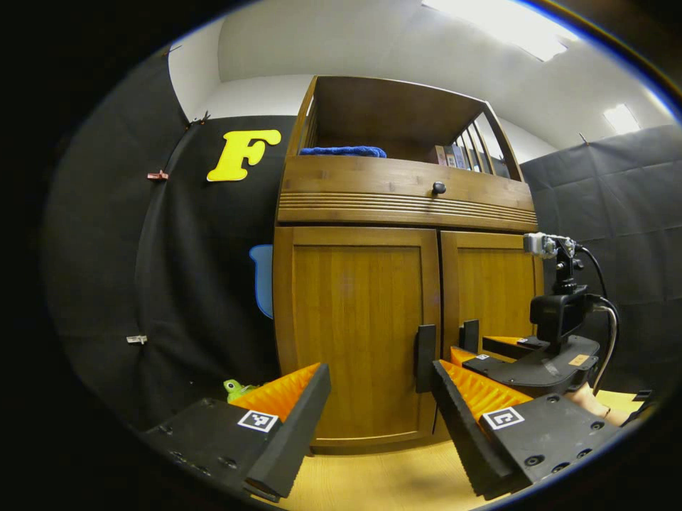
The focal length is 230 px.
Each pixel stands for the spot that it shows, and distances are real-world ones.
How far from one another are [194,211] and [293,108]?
0.806m

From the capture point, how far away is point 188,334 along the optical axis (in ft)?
2.267

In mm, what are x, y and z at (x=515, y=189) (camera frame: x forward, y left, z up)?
(401, -405, 183)

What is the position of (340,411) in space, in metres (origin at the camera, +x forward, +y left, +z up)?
(0.331, 0.015, -0.330)

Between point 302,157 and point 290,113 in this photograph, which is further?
point 290,113

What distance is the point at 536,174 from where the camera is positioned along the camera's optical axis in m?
0.922

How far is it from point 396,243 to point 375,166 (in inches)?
6.99

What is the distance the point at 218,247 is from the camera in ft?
2.511

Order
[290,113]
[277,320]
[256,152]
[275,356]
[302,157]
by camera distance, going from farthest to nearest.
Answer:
[290,113], [256,152], [275,356], [302,157], [277,320]

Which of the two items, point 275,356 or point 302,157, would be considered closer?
point 302,157

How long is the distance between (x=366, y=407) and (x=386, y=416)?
4.9cm

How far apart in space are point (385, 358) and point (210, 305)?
0.680 meters

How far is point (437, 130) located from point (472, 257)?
0.691m

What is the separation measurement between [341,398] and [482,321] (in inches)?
12.20

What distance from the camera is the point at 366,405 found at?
334mm

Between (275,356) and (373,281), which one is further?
(275,356)

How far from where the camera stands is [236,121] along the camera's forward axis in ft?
2.883

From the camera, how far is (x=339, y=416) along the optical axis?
33.0cm

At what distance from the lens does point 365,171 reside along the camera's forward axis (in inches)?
15.68

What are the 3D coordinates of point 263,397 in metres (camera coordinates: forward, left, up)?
(0.094, 0.045, -0.084)

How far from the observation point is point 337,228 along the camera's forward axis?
1.222 ft

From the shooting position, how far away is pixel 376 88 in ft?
1.770

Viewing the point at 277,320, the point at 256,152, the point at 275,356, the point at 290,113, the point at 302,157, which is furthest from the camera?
the point at 290,113
